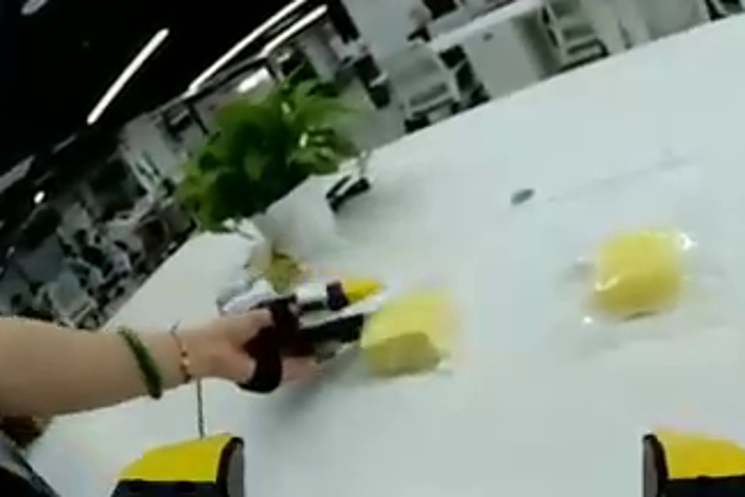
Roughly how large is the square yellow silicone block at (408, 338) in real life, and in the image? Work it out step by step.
True size ≈ 7.9 cm
Opposite edges: (408, 295), (408, 371)
Size in the image = 371 − 295 = 76 px
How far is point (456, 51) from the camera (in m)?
3.42
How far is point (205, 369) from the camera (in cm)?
42.4
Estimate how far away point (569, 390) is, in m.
0.35
